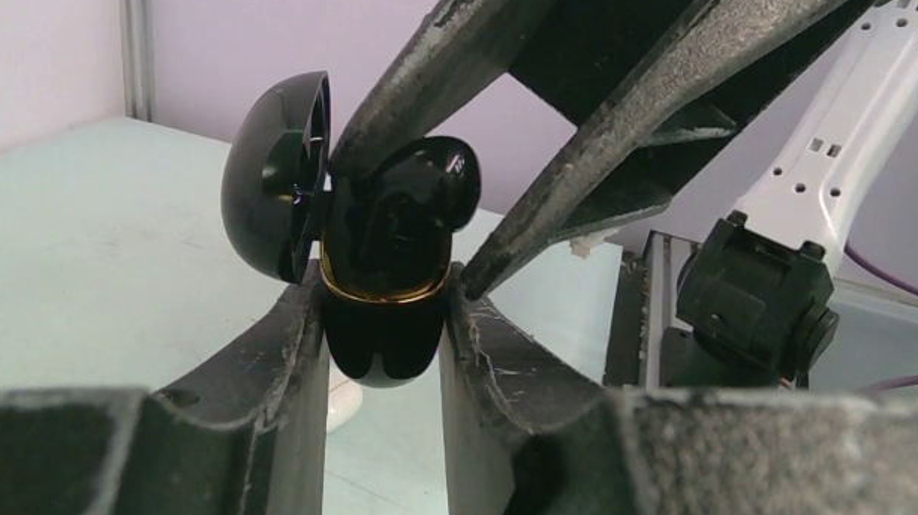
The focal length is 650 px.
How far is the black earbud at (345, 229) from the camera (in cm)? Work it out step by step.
True span ≈ 4.1 cm
Opposite edges: (225, 171), (447, 279)
Span in pixels = √((447 − 225)² + (279 − 171)²) = 247 px
Depth = focal length × true span ÷ span in pixels = 650 × 4.1 ÷ 247 = 10.8 cm
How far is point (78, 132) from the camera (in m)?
0.84
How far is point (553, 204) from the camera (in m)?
0.10
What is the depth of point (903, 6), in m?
0.40
